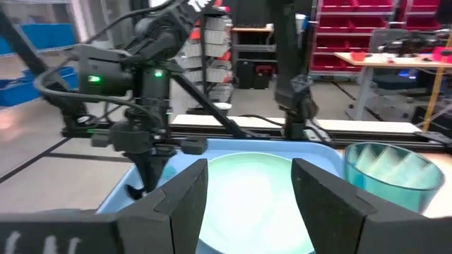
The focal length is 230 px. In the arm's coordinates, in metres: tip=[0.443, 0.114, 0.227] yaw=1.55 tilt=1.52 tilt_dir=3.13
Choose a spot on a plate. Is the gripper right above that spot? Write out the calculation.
Plate: at (253, 224)
Spot straight below the gripper: below the picture
Offset right in the picture ≈ 0.018 m
Offset up in the picture ≈ 0.170 m
Picture right, in the arm's axes = (cos(yaw), sin(yaw)) = (cos(1.55), sin(1.55)) = (0.021, 1.000)
Picture up, in the arm's axes = (-sin(yaw), cos(yaw)) = (-1.000, 0.021)
Move = offset right * picture right + offset up * picture up = 0.018 * (0.021, 1.000) + 0.170 * (-1.000, 0.021) = (-0.170, 0.022) m
New position = tip + move = (0.443, 0.114) + (-0.170, 0.022) = (0.273, 0.136) m
Distance to move = sqrt((-0.170)^2 + 0.022^2) = 0.171 m
Lined up (within 0.02 m)? 0.171 >= 0.02, so no
